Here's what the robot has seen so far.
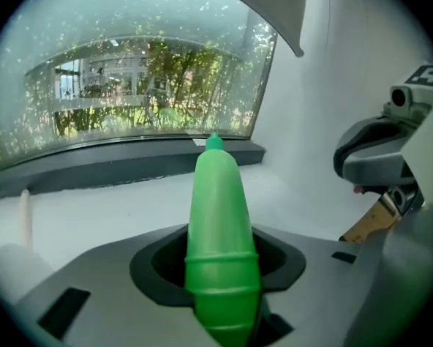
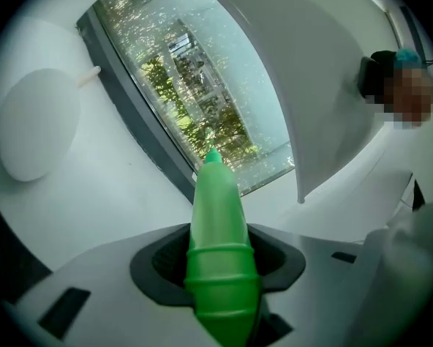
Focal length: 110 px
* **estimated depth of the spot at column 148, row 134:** 0.238 m
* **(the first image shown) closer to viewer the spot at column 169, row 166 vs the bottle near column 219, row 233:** the bottle near column 219, row 233
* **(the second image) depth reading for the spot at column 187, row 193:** 0.328 m
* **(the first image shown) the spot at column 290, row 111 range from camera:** 0.226 m
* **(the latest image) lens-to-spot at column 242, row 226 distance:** 0.093 m
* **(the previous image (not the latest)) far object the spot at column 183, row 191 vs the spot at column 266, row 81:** the spot at column 266, row 81
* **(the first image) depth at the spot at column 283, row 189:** 0.250 m
